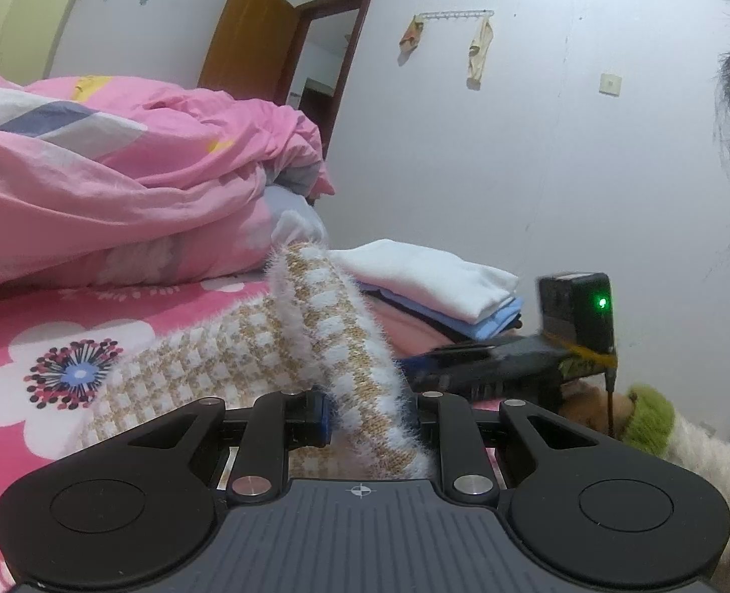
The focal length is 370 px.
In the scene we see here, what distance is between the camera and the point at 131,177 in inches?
16.11

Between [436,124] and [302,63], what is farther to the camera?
[302,63]

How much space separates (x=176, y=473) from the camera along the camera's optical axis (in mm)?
59

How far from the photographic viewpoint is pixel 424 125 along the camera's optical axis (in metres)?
1.47

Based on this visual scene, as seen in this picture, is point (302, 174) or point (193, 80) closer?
point (302, 174)

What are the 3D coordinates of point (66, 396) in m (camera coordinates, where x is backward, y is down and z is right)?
(-0.268, 0.096, -0.283)

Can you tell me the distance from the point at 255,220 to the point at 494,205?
92.9 cm

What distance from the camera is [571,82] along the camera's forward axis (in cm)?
101.3

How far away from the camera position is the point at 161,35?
5.057 ft

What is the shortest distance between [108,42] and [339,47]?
4.816 feet

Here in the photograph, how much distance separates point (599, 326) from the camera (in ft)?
0.67

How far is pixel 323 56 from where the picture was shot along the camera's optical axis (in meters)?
2.16

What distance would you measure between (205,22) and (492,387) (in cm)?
246.7

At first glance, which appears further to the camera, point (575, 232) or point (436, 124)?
point (436, 124)

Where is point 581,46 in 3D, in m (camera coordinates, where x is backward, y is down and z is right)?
(-0.954, -0.882, 0.768)

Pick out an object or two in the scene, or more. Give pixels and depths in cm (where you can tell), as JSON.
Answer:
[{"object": "fuzzy beige-and-white checked knit garment", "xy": [321, 320], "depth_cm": 11.8}, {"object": "pink floral bed sheet", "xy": [35, 360]}, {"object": "crumpled pink duvet", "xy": [111, 185], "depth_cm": 36.9}, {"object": "green cuff", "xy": [647, 420], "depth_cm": 21.0}]

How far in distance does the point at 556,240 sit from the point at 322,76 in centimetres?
191.4

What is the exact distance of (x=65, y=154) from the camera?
12.13 inches
